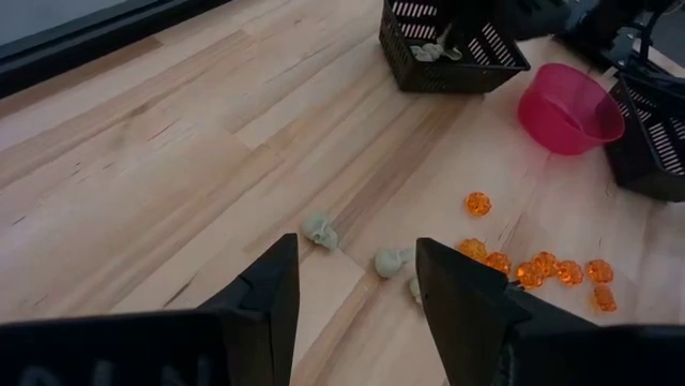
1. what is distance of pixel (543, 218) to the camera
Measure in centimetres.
approximately 36 cm
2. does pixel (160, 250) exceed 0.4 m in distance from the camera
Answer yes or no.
no
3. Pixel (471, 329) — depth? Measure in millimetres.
approximately 75 mm
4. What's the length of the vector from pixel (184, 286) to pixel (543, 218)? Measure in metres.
approximately 0.34 m
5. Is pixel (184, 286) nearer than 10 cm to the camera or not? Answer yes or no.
no
